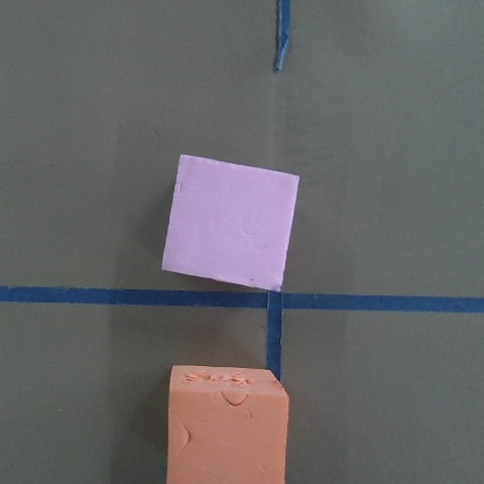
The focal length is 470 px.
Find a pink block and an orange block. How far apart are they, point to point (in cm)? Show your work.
Pink block: pixel (231, 221), depth: about 23.8 cm
Orange block: pixel (229, 424), depth: about 22.5 cm
Gap in the image plane: about 9.8 cm
Depth gap = 23.8 - 22.5 = 1.3 cm
Total distance = sqrt(gap in the image plane^2 + depth gap^2) = sqrt(9.8^2 + 1.3^2) = 9.9 cm
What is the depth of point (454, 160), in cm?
30.3
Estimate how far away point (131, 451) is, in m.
0.293
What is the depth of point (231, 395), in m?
0.226
